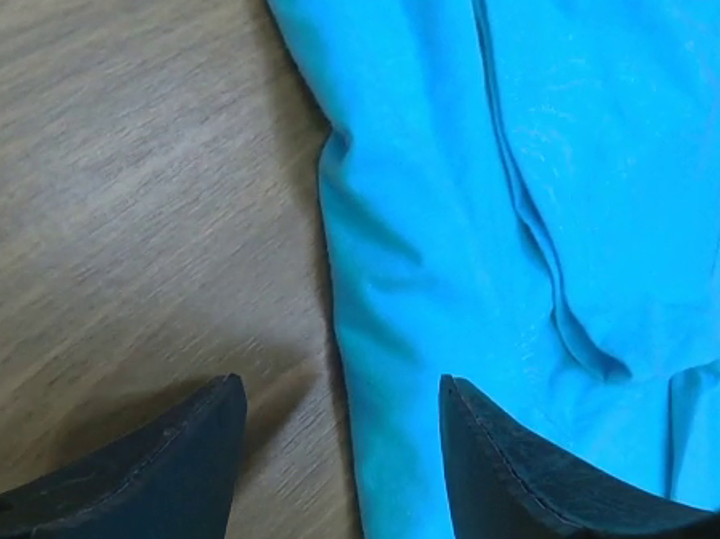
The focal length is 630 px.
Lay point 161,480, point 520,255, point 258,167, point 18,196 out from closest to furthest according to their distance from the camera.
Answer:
1. point 161,480
2. point 18,196
3. point 258,167
4. point 520,255

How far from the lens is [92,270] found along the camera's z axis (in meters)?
0.134

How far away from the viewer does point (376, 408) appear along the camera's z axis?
16.7 cm

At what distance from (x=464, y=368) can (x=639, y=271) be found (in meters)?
0.091

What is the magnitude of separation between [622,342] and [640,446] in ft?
0.177

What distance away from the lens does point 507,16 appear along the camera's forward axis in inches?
7.46

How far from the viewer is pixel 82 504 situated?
73 mm

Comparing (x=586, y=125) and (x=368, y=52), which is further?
(x=586, y=125)

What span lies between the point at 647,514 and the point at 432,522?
0.125 metres

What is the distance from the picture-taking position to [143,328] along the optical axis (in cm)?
14.0

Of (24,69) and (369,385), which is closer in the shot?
(24,69)

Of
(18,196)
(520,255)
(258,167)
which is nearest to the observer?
(18,196)

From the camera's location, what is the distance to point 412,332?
16.9cm

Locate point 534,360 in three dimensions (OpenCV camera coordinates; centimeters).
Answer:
(5.7, 3.0, 20.3)

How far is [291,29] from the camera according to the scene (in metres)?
0.154

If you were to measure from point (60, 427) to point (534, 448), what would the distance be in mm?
97

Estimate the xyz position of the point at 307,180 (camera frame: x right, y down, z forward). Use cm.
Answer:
(-1.4, -2.3, 16.4)

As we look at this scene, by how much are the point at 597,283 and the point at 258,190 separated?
0.124m

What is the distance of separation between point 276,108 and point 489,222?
0.069 m

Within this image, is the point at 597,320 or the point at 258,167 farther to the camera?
the point at 597,320

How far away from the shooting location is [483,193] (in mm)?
183

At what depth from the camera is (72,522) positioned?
0.213 ft

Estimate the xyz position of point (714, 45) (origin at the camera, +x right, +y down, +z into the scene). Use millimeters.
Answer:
(137, -86, 247)
